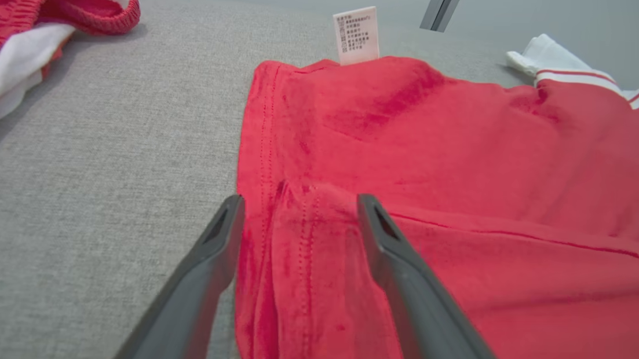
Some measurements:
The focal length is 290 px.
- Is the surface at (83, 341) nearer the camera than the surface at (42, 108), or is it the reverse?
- the surface at (83, 341)
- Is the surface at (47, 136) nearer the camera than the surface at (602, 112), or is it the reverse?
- the surface at (47, 136)
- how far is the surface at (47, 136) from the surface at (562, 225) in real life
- 27.3 centimeters
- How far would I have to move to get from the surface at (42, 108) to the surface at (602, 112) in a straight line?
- 37.4 centimeters
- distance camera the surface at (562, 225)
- 15.2 centimeters
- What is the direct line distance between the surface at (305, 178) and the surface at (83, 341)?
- 10.3 centimeters
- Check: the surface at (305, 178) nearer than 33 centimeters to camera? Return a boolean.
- true
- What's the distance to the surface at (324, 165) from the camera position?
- 14.3 centimeters
